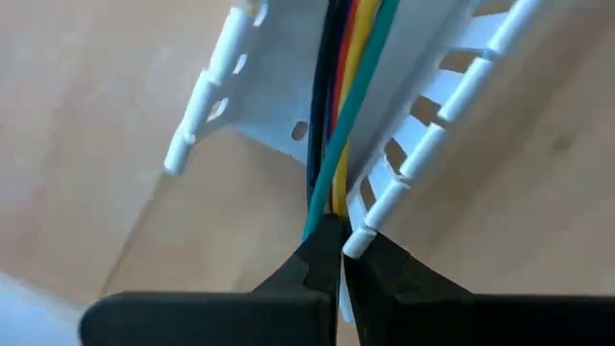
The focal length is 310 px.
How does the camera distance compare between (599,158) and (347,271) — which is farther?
(599,158)

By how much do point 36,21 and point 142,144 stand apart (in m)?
0.052

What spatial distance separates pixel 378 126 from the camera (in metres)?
0.114

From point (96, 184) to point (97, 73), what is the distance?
4.3 centimetres

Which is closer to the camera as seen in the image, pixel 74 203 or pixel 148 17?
pixel 148 17

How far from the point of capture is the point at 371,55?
89mm

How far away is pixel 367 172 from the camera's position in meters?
0.111

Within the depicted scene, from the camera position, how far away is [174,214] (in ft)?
0.414

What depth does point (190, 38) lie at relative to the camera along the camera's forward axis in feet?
0.349

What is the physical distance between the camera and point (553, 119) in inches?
4.44

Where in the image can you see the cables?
(335, 114)

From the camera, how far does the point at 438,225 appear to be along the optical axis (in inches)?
4.96

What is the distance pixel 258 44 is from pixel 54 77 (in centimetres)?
7.5

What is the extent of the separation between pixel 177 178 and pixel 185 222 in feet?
0.062

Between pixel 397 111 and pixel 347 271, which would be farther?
pixel 397 111

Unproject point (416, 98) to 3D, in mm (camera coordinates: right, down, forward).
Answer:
(37, -26, 106)

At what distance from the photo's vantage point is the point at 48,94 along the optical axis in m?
0.112

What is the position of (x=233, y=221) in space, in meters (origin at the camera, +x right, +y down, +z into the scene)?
(-0.031, 0.019, 0.126)
